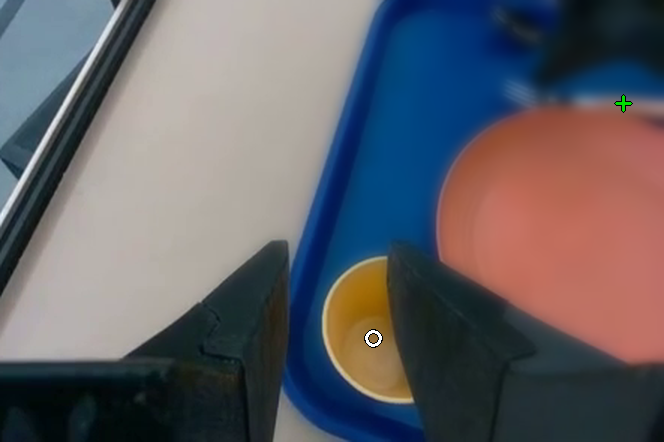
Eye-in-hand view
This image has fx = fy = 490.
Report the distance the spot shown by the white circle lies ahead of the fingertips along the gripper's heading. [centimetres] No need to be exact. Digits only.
21
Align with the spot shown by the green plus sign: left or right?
right
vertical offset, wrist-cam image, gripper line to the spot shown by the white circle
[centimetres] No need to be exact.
down by 19
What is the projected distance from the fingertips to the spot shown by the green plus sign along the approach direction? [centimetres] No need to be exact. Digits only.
34
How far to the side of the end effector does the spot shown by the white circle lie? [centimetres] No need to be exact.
right by 5
